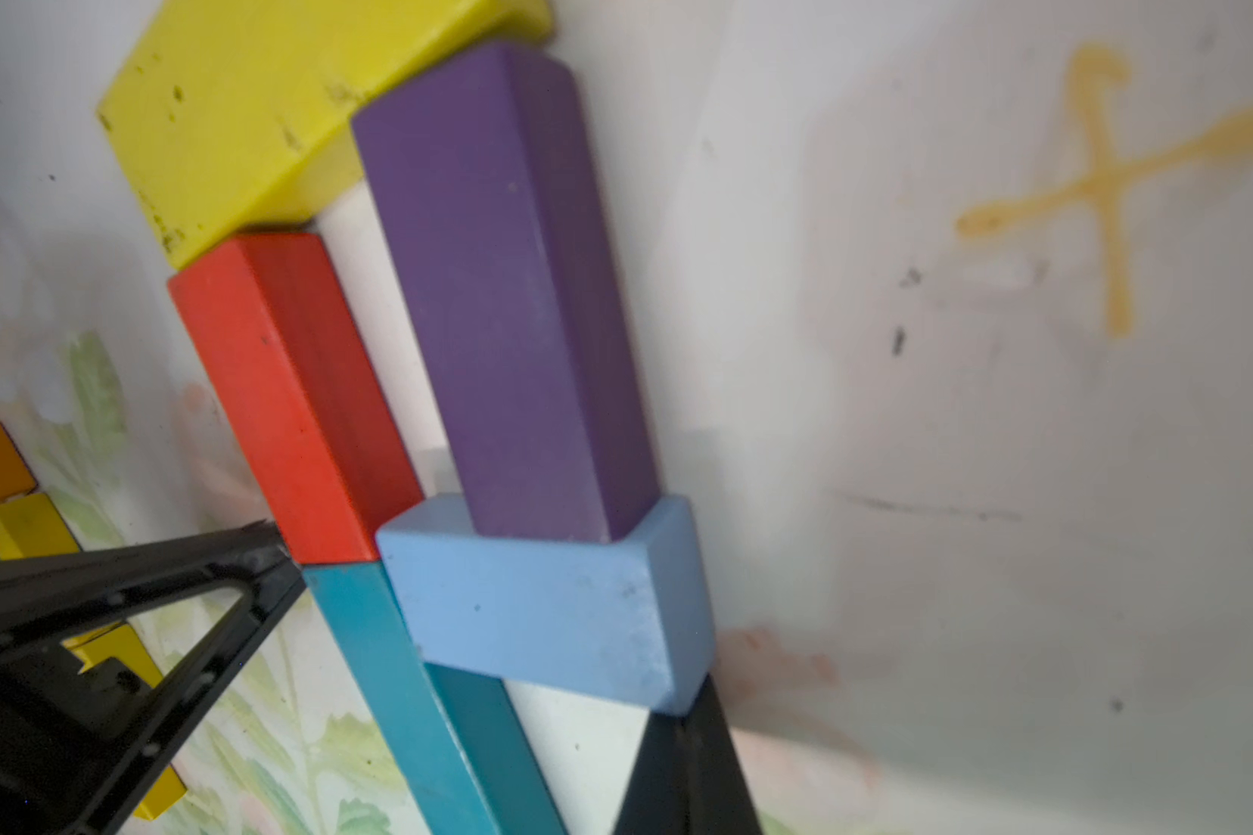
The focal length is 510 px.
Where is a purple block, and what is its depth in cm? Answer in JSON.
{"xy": [471, 143], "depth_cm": 6.3}
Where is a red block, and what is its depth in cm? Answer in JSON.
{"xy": [259, 300], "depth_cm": 9.1}
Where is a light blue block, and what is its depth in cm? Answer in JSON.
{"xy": [572, 616], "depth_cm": 8.0}
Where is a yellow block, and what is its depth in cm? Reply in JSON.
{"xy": [300, 17], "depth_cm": 6.9}
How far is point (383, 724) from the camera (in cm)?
11.9
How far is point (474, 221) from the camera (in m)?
0.066
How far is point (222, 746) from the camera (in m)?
0.220
